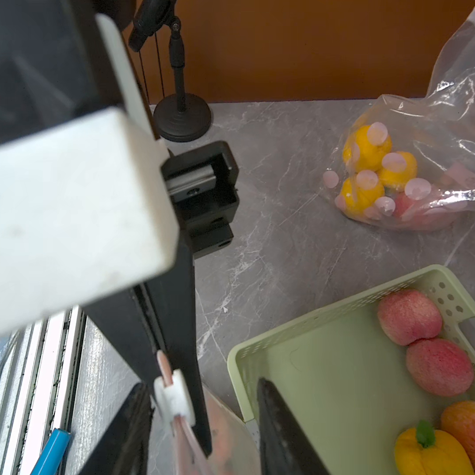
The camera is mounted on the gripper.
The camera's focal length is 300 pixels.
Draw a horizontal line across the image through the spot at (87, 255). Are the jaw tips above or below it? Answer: below
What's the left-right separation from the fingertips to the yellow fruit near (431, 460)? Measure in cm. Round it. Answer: right: 23 centimetres
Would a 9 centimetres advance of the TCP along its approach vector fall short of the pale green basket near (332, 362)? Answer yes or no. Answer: yes
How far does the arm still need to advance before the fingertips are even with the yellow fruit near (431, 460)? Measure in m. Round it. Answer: 0.11 metres
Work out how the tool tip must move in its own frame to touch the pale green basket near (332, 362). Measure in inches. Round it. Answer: right: 7 inches / down: 9 inches / forward: 8 inches
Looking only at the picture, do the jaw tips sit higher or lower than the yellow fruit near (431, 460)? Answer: higher
